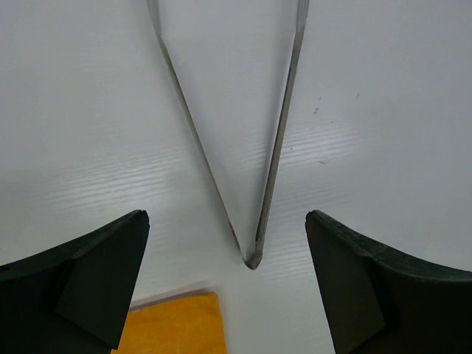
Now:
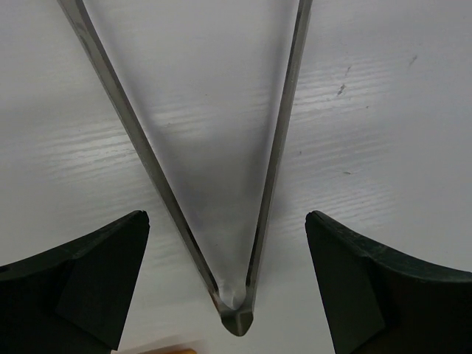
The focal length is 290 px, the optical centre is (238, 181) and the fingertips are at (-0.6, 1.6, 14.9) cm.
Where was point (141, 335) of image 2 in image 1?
[171, 282]
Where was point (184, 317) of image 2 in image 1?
[210, 265]
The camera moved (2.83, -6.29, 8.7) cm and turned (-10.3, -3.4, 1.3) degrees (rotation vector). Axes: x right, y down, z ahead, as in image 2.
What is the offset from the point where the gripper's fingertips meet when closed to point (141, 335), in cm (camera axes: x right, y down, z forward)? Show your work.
Match in image 1: (171, 282)
Lens distortion: small
Without the rotation = (171, 282) rotated by (10.3, 3.4, -1.3) degrees = (193, 227)
Parallax in y = 227 - 335 = -108 px
Pixels from centre = 227 - 181 = 46 px
Depth = (focal length * move down - pixels from centre * move ahead) / parallax = (290 * (-6.29) - 46 * 8.7) / (-108) = (-1824.1 - 400.2) / (-108) = -2224.3 / (-108) = 20.6 cm
Right of the camera ~ -7.0 cm
Down from the camera ~ 11.1 cm
Offset = (right, down, depth) - fingertips = (-7.0, 11.1, 20.6) - (-0.6, 1.6, 14.9) = (-6.4, 9.5, 5.7) cm
Would closing now pinch that exact spot? no
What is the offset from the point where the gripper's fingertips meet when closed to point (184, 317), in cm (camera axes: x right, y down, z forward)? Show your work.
Match in image 1: (210, 265)
Lens distortion: small
Without the rotation = (210, 265) rotated by (10.3, 3.4, -1.3) degrees = (229, 211)
Parallax in y = 211 - 317 = -106 px
Pixels from centre = 211 - 181 = 30 px
Depth = (focal length * move down - pixels from centre * move ahead) / parallax = (290 * (-6.29) - 30 * 8.7) / (-106) = (-1824.1 - 261) / (-106) = -2085.1 / (-106) = 19.7 cm
Right of the camera = (x - centre x) * depth / focal length = (184 - 238) * 19.7 / 290 = -3.7 cm
Down from the camera = (y - centre y) * depth / focal length = (317 - 181) * 19.7 / 290 = 9.2 cm
Offset = (right, down, depth) - fingertips = (-3.7, 9.2, 19.7) - (-0.6, 1.6, 14.9) = (-3.1, 7.6, 4.8) cm
Would closing now pinch that exact spot? no
